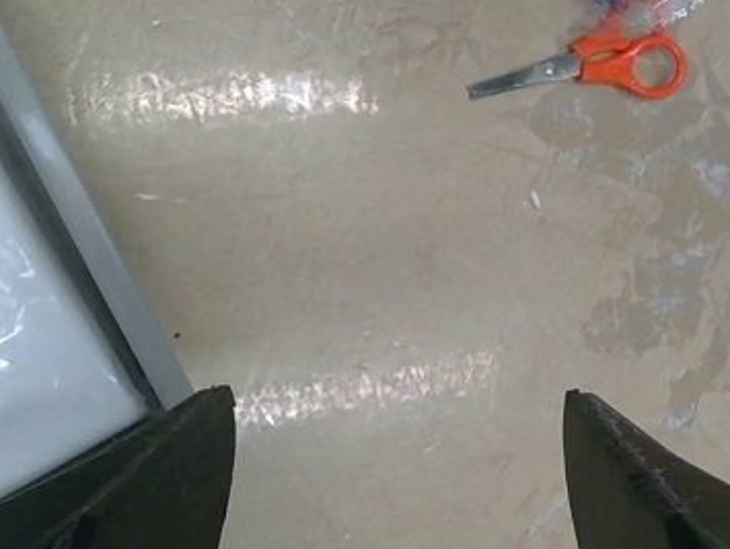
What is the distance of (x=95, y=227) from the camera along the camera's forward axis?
204mm

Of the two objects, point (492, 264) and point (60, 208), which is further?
point (492, 264)

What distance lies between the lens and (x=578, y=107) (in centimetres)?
29.0

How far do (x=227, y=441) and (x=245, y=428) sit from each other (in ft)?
0.380

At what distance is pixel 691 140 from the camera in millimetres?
310

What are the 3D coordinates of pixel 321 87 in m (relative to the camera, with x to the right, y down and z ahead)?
(-0.013, -0.059, 0.257)

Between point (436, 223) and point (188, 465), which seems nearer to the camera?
point (188, 465)

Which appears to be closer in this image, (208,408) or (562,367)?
(208,408)

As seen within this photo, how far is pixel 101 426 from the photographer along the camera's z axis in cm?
21.8

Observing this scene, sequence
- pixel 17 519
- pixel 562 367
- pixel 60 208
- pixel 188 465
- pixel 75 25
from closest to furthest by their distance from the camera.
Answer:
pixel 17 519
pixel 188 465
pixel 60 208
pixel 75 25
pixel 562 367

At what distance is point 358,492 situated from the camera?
0.896 feet

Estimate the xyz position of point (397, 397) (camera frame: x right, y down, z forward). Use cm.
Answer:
(1.2, 4.2, 27.5)

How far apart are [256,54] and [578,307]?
14.7cm

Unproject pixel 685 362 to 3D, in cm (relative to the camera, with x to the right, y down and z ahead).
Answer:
(13.2, 3.6, 31.8)

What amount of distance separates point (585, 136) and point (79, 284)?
181mm

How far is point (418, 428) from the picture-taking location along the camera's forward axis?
27.9 cm

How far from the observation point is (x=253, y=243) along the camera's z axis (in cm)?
25.4

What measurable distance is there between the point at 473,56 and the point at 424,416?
12.6 cm

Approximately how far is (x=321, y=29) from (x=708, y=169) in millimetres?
167

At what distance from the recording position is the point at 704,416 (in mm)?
324

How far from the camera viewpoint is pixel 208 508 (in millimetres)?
132

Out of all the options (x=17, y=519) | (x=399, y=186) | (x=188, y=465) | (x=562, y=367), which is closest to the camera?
(x=17, y=519)

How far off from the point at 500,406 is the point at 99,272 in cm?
15.0
